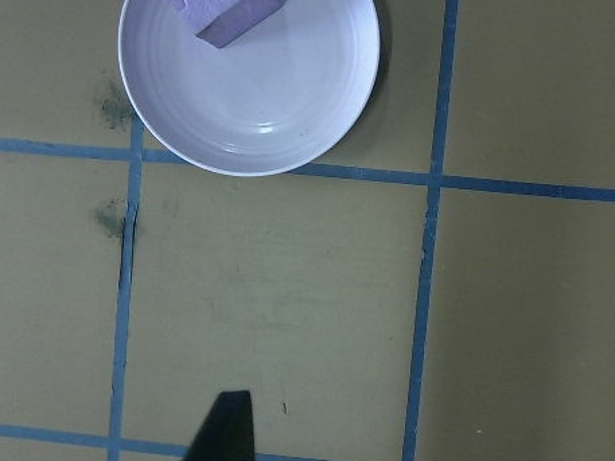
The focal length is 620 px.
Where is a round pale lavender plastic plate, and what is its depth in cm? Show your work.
Location: (256, 106)
Edge pixels: (119, 43), (378, 43)
Size in the image = 378 - 119 = 259 px
Physical size ≈ 19.6 cm
Distance from the camera = focal length * physical size / size in the image = 620 * 19.6 / 259 = 46.9 cm
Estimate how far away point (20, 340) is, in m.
0.51
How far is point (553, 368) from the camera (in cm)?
49.2
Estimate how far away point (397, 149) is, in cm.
49.0
